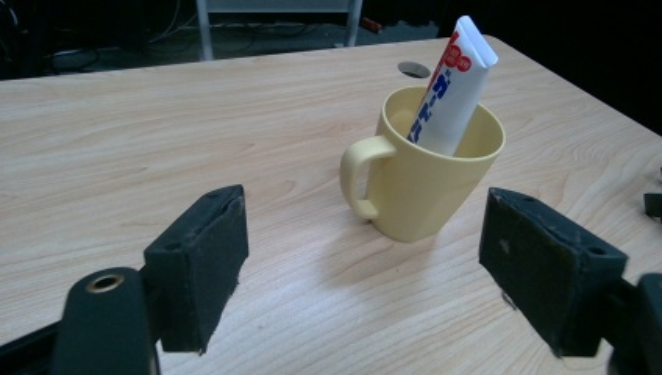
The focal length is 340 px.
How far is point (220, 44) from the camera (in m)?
1.787
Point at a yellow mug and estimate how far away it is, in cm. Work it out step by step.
Position in the image: (422, 182)
Edges: (378, 127), (466, 197)
Size in pixels = √((466 − 378)² + (197 − 127)²) = 112 px
Real size ≈ 8.1 cm
Distance = focal length × real size ÷ size in pixels = 340 × 8.1 ÷ 112 = 24.6 cm
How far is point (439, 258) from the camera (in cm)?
27.8
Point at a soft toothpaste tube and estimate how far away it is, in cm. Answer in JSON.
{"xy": [470, 58], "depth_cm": 18.1}
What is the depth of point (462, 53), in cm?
18.8
